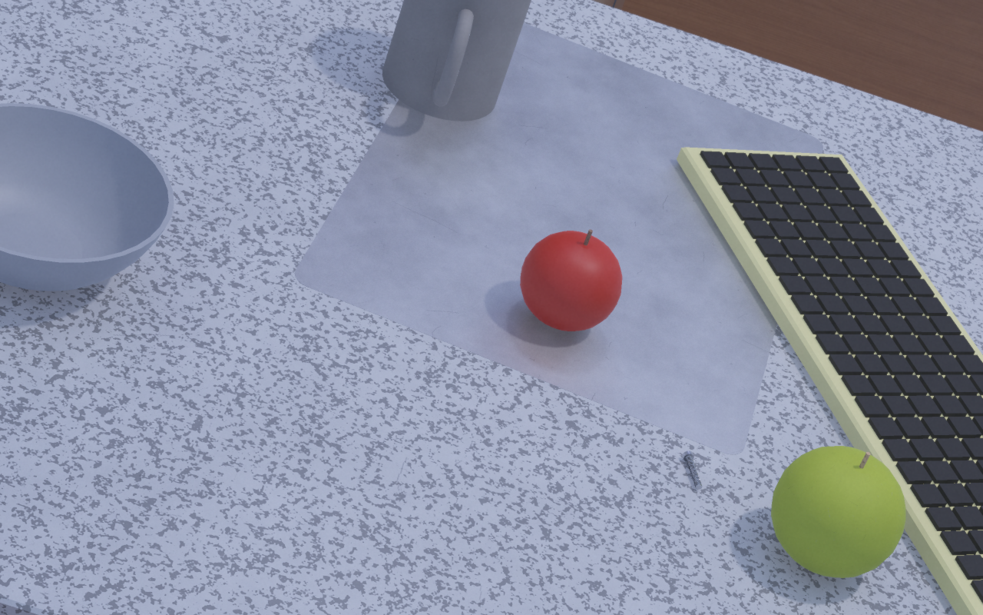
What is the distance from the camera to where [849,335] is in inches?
55.68

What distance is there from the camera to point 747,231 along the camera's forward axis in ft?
4.86

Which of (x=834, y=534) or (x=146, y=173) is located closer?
(x=834, y=534)

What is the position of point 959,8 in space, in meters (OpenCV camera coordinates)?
(0.749, -0.478, 3.625)

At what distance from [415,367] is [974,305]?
430mm

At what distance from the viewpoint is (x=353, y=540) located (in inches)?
45.99

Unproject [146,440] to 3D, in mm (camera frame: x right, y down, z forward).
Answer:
(-180, 69, 1182)

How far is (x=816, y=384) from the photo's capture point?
1387 millimetres

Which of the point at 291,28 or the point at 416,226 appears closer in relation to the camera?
the point at 416,226

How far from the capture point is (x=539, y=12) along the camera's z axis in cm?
165.9

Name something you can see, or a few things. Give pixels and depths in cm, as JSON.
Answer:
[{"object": "bolt", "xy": [692, 468], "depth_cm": 128.6}]

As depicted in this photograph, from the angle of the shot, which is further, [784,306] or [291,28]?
[291,28]

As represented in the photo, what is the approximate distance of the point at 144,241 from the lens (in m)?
1.23

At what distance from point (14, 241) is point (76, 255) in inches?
1.39

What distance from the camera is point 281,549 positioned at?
1148mm

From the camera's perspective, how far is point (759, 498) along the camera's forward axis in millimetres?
1290

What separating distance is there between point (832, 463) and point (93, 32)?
0.57 metres

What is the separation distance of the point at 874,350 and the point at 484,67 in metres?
0.32
